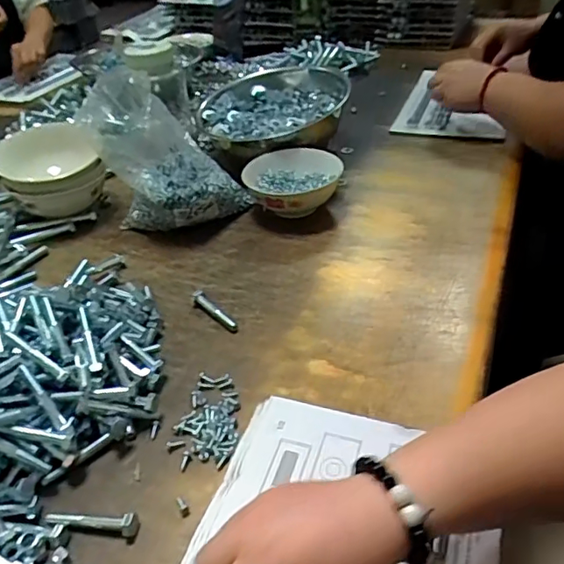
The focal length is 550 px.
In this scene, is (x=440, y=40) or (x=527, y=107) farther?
(x=440, y=40)

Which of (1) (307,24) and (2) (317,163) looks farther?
(1) (307,24)

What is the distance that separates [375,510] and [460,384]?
0.803 ft

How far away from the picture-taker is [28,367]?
472 mm

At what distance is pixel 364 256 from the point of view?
2.161 feet

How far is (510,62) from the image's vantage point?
1.040 meters

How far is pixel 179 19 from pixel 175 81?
2.992ft

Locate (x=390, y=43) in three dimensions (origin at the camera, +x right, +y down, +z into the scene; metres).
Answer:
(0.285, -0.629, 1.437)

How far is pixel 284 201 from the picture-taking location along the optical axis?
0.696 meters

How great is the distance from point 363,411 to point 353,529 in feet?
0.711

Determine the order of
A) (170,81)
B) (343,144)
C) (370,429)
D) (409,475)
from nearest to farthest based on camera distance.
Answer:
1. (409,475)
2. (370,429)
3. (170,81)
4. (343,144)

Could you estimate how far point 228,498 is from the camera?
1.324 feet

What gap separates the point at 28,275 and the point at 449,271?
0.510 metres

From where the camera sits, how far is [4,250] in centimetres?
70.7

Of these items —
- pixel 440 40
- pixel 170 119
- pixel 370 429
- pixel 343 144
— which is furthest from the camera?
pixel 440 40

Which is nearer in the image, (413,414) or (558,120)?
(413,414)

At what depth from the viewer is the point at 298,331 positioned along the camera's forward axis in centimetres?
56.4

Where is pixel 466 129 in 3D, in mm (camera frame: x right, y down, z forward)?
(317, -263, 937)

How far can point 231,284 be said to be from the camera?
640 mm

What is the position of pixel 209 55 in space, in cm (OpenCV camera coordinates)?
(-17.4, -54.7, 131.7)

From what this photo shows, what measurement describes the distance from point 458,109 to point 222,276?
1.851 ft

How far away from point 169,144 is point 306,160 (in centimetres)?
19.4

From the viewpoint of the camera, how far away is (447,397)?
480 mm
